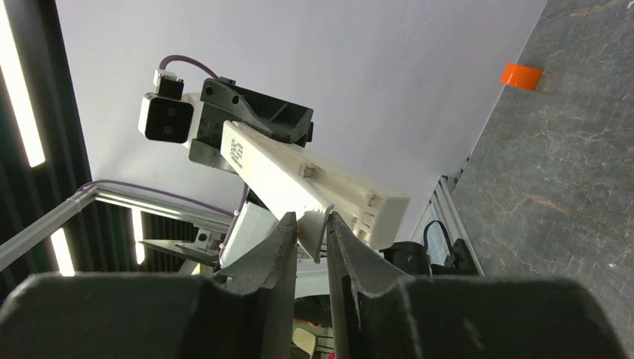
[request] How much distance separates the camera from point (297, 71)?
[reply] around 69.9 cm
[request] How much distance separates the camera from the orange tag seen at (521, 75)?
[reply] around 49.2 cm
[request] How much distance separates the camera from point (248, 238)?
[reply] around 49.1 cm
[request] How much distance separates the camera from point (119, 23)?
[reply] around 69.1 cm
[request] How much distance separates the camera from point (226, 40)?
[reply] around 68.4 cm
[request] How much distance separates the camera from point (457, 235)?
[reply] around 63.0 cm
